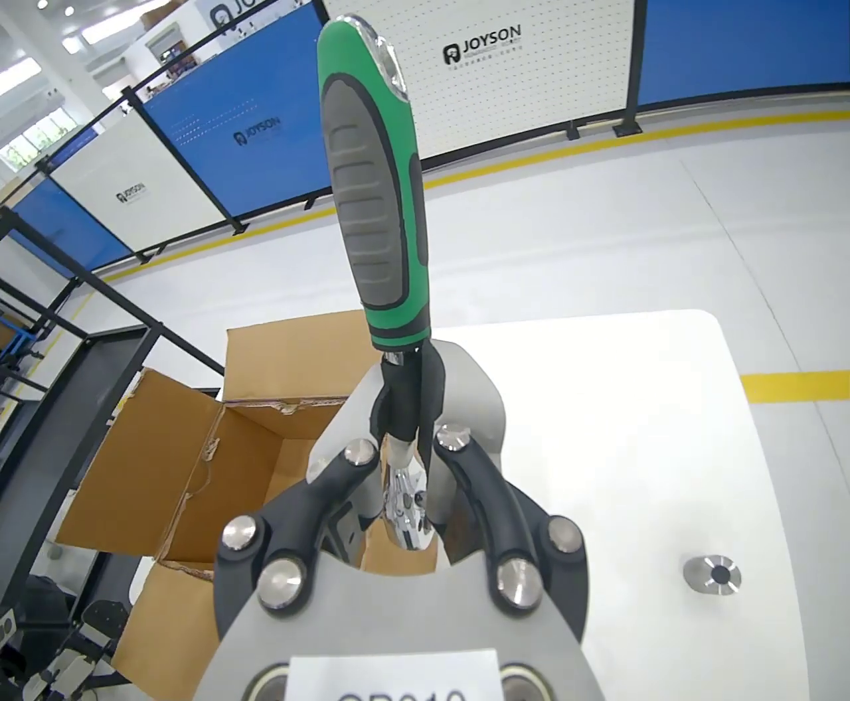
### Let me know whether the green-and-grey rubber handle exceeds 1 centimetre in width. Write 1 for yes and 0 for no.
1

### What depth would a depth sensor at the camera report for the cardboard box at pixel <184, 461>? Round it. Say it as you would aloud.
Forty-six centimetres

